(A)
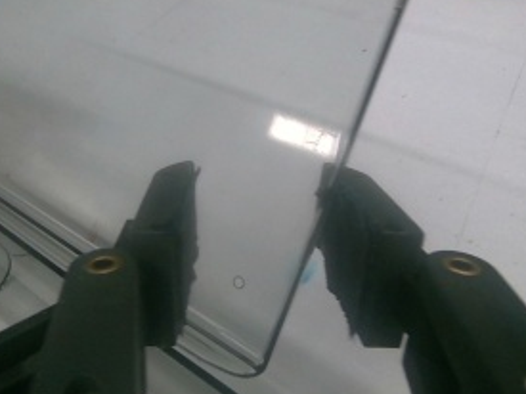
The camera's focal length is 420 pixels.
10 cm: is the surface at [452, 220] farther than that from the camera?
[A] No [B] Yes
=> B
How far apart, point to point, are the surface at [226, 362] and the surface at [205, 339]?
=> 1.2 cm
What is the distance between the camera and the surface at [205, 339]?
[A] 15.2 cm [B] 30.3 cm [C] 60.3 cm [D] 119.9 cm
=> A
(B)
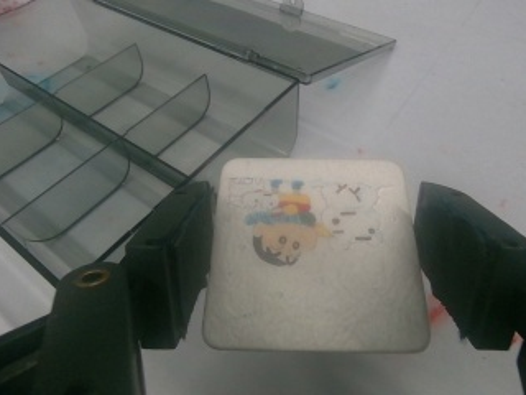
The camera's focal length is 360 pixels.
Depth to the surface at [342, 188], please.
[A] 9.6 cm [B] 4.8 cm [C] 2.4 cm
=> A
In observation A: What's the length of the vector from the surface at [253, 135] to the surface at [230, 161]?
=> 2.2 cm
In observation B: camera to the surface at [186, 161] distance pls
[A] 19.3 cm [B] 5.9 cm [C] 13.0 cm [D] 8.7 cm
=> A
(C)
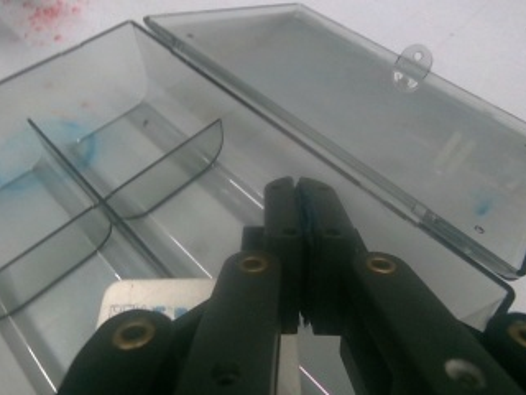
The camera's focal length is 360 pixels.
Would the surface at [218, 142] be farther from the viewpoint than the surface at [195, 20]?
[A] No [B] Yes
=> A
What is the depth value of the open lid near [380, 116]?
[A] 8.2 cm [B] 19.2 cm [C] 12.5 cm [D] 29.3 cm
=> B
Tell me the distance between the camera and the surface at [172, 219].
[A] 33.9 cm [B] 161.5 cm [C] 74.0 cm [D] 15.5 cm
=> D
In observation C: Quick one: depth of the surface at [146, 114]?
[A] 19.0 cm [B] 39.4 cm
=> A
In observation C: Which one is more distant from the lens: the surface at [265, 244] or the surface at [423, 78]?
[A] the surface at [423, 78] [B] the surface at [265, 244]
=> A
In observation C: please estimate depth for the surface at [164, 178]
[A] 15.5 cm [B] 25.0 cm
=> A
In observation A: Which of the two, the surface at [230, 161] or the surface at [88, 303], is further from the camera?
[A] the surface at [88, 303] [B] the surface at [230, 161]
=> B
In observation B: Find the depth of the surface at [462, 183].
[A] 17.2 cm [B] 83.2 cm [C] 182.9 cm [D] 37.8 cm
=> A
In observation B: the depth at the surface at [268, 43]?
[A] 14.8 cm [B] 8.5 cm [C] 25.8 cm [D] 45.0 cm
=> C
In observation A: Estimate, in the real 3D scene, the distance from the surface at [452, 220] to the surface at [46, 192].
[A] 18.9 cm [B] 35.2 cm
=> A
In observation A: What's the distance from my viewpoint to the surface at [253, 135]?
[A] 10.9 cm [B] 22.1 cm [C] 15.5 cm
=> B
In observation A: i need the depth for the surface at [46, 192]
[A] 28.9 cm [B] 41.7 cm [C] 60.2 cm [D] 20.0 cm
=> D
